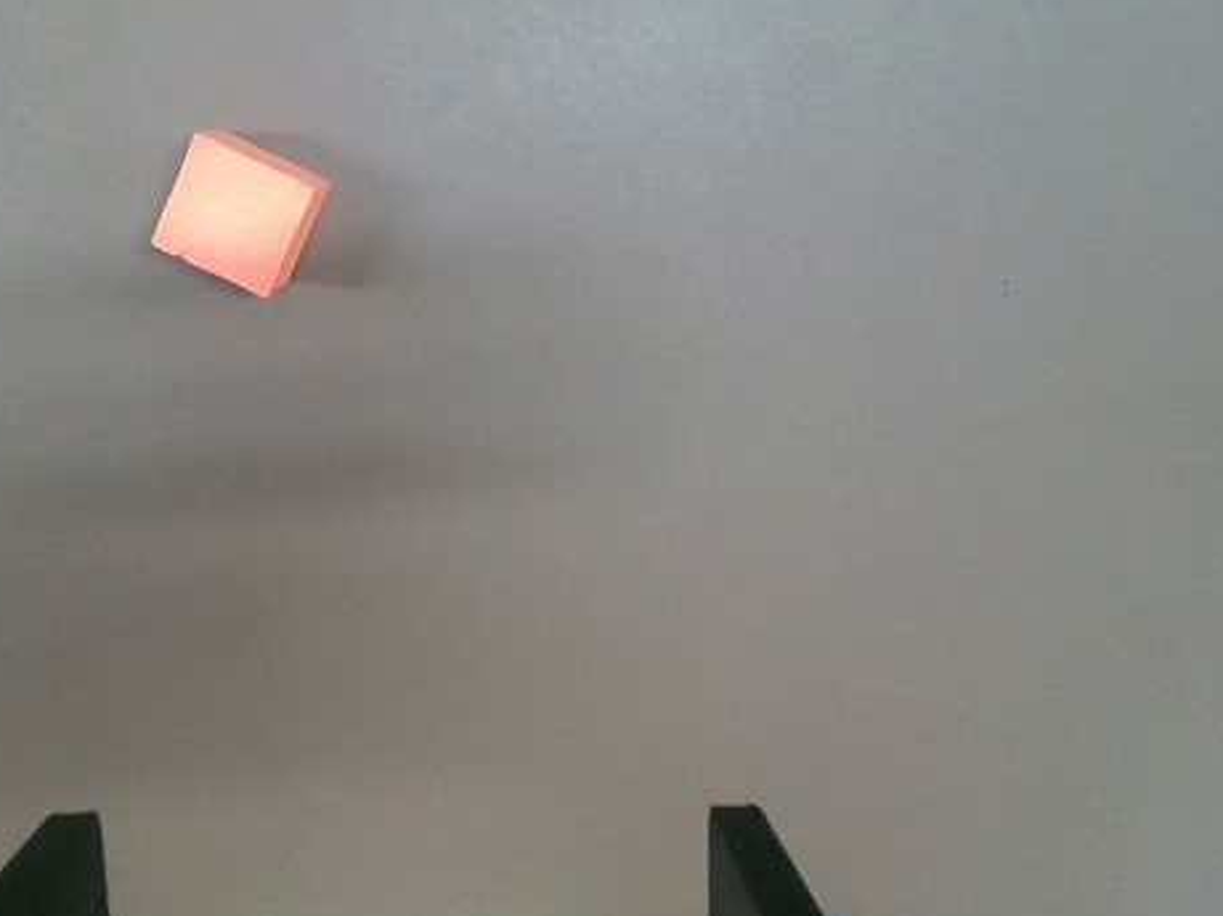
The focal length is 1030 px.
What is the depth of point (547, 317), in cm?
57.3
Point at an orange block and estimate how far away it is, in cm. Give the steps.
Location: (242, 205)
Opposite edges: (175, 182), (303, 241)
Size in pixels = √((303 - 175)² + (241 - 182)²) = 141 px
Actual size ≈ 6.7 cm
Distance from the camera = focal length × actual size / size in pixels = 1030 × 6.7 / 141 = 48.9 cm
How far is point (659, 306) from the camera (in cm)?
57.1
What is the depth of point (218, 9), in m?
0.526
